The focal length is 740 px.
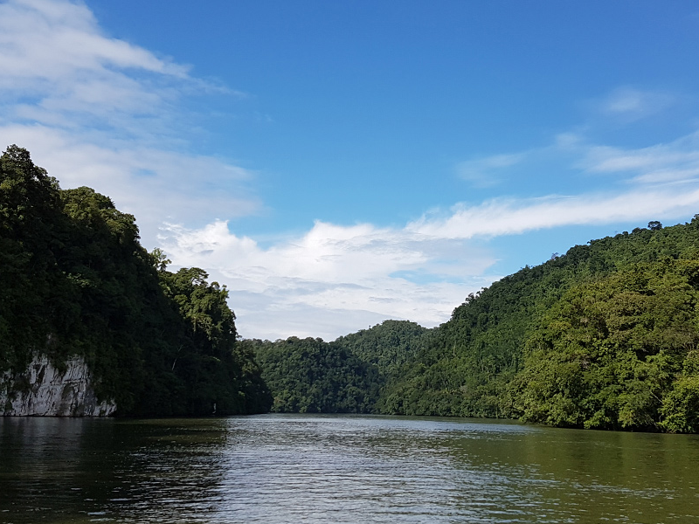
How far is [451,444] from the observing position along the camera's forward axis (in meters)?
52.1

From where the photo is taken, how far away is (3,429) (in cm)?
5318

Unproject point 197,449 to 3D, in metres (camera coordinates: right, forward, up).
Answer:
(-8.50, 41.95, -10.56)

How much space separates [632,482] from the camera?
2683 centimetres

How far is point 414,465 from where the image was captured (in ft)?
115

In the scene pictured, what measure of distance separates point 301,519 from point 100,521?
4.81 m

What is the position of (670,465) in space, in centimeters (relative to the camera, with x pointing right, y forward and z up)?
(1502, 3363, -949)

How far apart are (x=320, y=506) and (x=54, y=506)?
277 inches

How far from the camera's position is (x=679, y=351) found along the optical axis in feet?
241

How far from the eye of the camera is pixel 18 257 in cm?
7708

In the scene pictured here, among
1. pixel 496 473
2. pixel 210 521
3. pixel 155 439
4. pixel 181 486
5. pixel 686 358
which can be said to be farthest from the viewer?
pixel 686 358

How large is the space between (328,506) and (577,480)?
37.2 feet

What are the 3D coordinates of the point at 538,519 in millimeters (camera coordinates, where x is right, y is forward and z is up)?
(4943, 18953, -6714)

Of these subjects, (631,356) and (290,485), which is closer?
(290,485)

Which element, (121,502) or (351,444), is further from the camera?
(351,444)

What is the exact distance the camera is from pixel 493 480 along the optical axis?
28106 millimetres

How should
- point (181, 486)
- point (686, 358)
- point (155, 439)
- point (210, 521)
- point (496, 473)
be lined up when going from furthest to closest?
point (686, 358) > point (155, 439) > point (496, 473) > point (181, 486) > point (210, 521)

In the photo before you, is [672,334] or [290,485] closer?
[290,485]

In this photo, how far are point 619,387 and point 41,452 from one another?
57521mm

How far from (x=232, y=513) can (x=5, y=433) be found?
34.3 m

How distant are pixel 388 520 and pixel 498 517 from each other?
2.99 m

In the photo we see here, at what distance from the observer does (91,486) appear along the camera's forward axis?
23985mm

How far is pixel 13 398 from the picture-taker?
8019cm
